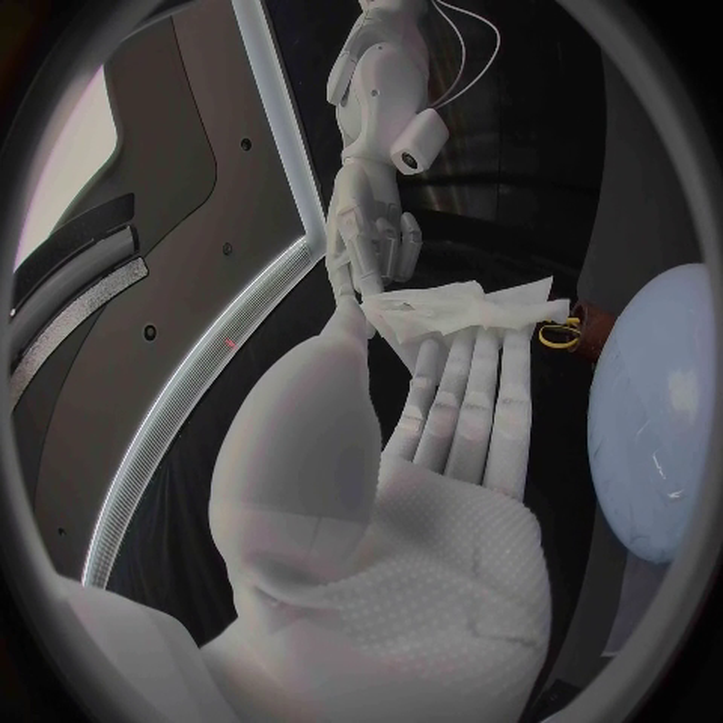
1. Can you tell how far pixel column 205, row 366 is from the camera? No need to be exact.
about 41 in
2. What is the depth value of pixel column 204, row 189? No need to be exact.
about 30 in
3. How far does the camera sit from pixel column 238, row 169? No need to be exact.
about 34 in
4. Tell me the distance between the camera and pixel column 249, row 283. No need to be exact.
about 45 in
